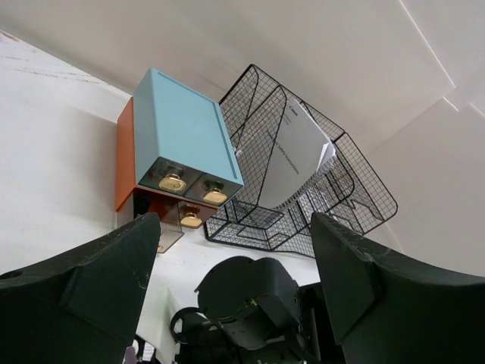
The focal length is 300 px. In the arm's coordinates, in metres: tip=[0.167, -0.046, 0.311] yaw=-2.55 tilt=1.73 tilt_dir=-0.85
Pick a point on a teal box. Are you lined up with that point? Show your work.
Teal box: pixel (184, 153)
Where the gripper would land if lowered vertically: below the picture
Error right in the picture ≈ 0.023 m
Error up in the picture ≈ 0.274 m
Picture right, in the arm's axes = (cos(yaw), sin(yaw)) = (cos(-2.55), sin(-2.55)) = (-0.830, -0.558)
Picture up, in the arm's axes = (-sin(yaw), cos(yaw)) = (0.558, -0.830)
Move = error right × picture right + error up × picture up = 0.023 × (-0.830, -0.558) + 0.274 × (0.558, -0.830) = (0.134, -0.240) m
New position = tip + move = (0.167, -0.046) + (0.134, -0.240) = (0.301, -0.286) m
Distance to move = √(0.134² + (-0.240)²) = 0.275 m
Lined up (within 0.02 m)? 0.275 ≥ 0.02, so no
